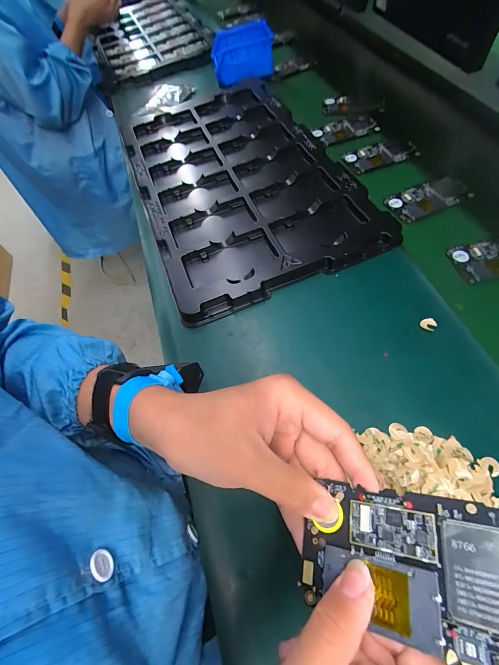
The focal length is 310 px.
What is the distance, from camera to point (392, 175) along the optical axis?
0.527m

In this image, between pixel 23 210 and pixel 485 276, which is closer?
pixel 485 276

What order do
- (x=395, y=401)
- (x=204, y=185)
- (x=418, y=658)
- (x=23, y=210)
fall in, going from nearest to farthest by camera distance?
(x=418, y=658) → (x=395, y=401) → (x=204, y=185) → (x=23, y=210)

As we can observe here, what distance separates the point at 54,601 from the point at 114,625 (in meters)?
0.061

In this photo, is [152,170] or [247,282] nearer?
[247,282]

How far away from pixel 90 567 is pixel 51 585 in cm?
3.7

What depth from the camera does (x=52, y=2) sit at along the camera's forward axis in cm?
112.2

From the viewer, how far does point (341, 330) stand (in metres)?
0.386

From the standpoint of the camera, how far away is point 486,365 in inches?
13.50

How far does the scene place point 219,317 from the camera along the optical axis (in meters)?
0.426

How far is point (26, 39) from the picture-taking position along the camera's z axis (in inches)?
28.49

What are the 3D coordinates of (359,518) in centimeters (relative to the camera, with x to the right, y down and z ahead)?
(6.5, 11.0, 18.3)

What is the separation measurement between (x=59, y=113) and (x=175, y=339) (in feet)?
2.655

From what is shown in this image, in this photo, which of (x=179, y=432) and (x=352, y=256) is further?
(x=352, y=256)

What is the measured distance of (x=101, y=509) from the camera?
23.3 centimetres

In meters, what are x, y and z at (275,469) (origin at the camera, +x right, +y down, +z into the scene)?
(0.015, 0.079, 0.179)

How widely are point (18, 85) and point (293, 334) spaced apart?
91.9 cm

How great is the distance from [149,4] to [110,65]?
390mm

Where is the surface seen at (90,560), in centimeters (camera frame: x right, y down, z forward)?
(-11.0, 15.7, 21.4)

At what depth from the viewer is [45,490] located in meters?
0.193

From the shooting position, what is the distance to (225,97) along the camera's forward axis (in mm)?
692

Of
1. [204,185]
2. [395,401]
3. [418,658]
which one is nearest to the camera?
[418,658]

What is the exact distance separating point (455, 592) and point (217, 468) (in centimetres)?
13.0
